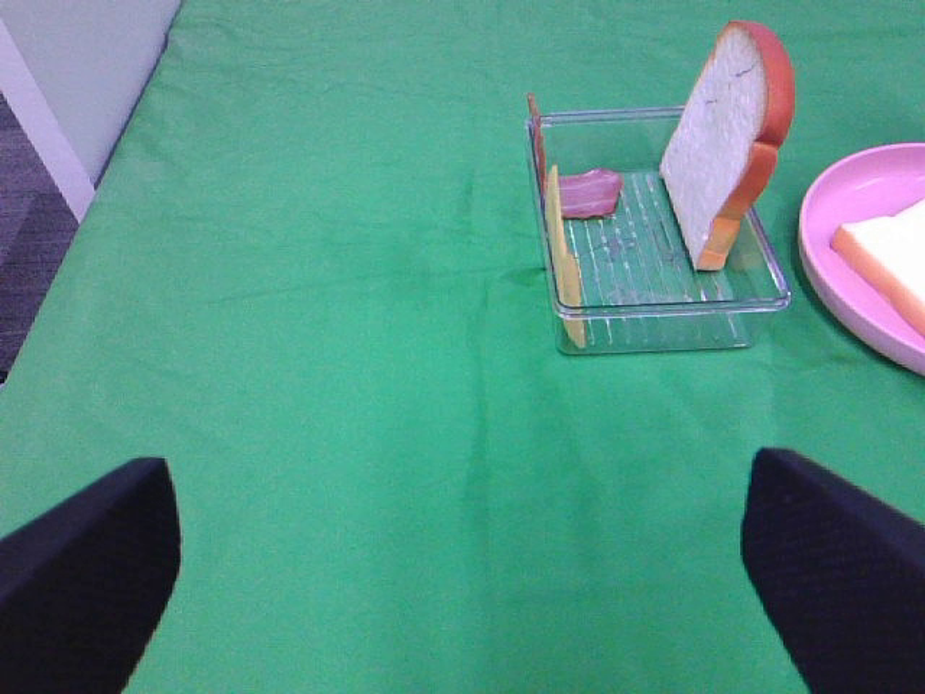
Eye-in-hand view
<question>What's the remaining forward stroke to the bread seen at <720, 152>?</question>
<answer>approximately 34.9 cm</answer>
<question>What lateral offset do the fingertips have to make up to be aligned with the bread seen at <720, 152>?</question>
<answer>right 16.7 cm</answer>
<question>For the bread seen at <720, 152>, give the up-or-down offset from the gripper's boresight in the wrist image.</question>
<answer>up 0.9 cm</answer>
